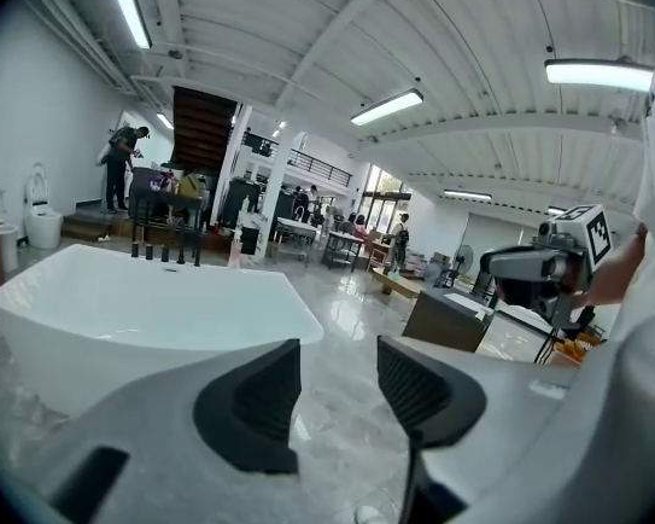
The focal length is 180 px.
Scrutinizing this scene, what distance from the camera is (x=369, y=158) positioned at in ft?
12.527

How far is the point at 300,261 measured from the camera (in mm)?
3895

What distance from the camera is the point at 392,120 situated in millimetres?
2314

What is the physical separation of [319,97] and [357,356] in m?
3.410

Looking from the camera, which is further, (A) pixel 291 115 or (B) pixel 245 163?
(B) pixel 245 163

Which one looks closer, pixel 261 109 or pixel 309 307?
pixel 309 307

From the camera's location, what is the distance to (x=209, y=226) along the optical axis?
292.7cm

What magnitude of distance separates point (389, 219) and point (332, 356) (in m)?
5.136

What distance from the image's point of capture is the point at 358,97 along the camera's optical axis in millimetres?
2010

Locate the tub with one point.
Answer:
(150,308)

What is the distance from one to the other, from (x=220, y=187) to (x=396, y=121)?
317.1 cm

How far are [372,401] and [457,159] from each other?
3992 mm

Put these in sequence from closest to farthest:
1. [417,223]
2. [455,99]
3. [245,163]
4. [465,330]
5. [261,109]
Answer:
[465,330]
[455,99]
[261,109]
[245,163]
[417,223]

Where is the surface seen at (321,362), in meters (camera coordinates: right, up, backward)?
(-0.052, -0.790, -1.334)

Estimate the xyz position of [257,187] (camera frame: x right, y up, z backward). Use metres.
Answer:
(-1.296, 1.352, -3.091)

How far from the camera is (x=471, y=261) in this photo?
389.7 cm

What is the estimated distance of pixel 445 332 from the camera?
0.985 metres

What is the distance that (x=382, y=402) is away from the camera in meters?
1.058
